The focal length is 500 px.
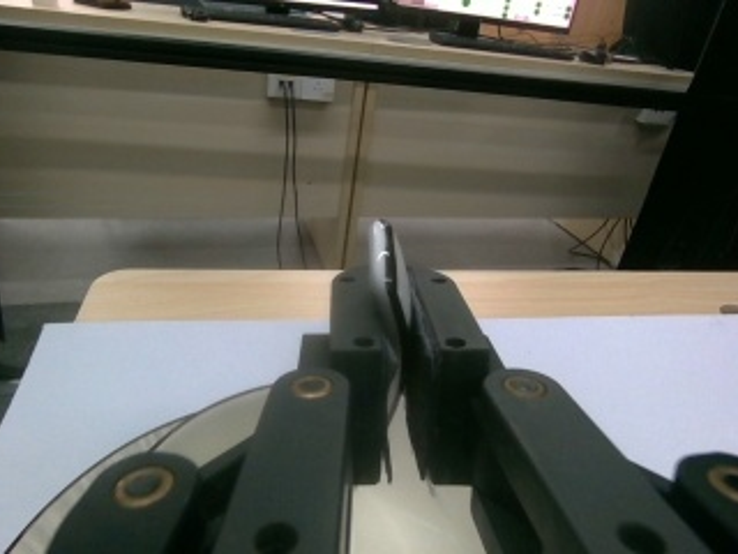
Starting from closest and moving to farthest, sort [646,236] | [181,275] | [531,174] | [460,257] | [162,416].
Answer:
1. [162,416]
2. [181,275]
3. [646,236]
4. [531,174]
5. [460,257]

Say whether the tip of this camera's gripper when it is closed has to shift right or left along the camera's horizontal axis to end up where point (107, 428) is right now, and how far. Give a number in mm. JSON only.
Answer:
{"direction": "left", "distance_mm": 126}

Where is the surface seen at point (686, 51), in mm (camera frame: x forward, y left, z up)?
(1658, -1018, 724)

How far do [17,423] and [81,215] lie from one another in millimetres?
1185

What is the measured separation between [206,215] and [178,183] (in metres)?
0.111

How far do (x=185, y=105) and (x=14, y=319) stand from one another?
689 mm

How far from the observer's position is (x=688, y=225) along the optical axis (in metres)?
1.310

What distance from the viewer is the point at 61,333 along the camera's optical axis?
10.89 inches

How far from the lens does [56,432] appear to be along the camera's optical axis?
21.9 cm

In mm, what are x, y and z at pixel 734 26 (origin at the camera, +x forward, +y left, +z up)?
(1084, -762, 523)

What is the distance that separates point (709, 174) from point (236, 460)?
1463mm

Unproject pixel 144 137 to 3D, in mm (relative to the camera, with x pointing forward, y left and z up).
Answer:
(1175, 543, 336)

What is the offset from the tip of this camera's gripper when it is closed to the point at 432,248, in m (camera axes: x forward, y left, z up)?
(1.591, -0.207, 0.104)

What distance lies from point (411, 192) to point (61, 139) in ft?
2.997

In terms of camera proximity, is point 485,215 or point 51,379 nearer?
point 51,379

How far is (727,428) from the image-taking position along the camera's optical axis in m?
0.291

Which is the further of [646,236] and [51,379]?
[646,236]

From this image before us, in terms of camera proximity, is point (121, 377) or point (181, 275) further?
point (181, 275)

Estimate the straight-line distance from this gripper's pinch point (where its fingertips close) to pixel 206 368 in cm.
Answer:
18.6

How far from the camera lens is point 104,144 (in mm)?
1161

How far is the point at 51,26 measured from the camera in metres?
0.771

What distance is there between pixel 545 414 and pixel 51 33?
3.111 feet

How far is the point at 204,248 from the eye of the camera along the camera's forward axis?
4.750 feet

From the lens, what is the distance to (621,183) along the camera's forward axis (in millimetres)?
1638

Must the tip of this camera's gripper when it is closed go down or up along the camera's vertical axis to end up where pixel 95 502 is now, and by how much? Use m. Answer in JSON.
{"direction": "down", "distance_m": 0.017}

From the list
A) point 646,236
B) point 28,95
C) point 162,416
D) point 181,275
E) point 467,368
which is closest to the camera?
point 467,368

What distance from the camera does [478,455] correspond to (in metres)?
0.079
